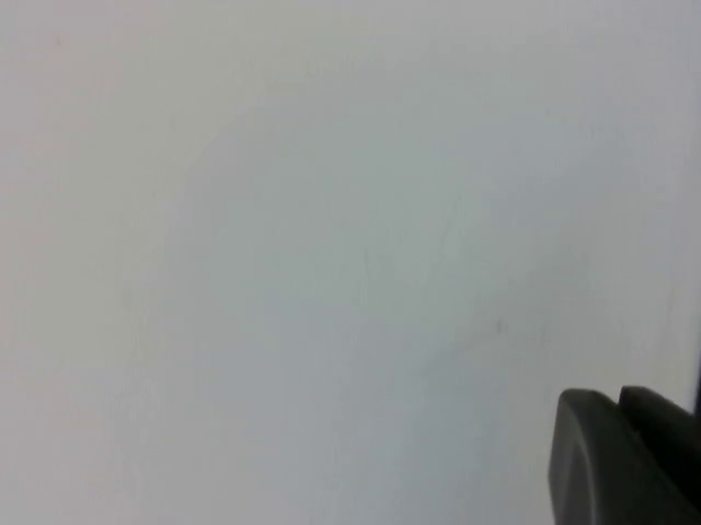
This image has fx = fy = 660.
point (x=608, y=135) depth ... 570 mm
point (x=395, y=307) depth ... 408 mm
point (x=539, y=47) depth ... 518 mm
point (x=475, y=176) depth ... 468 mm
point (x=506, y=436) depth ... 452 mm
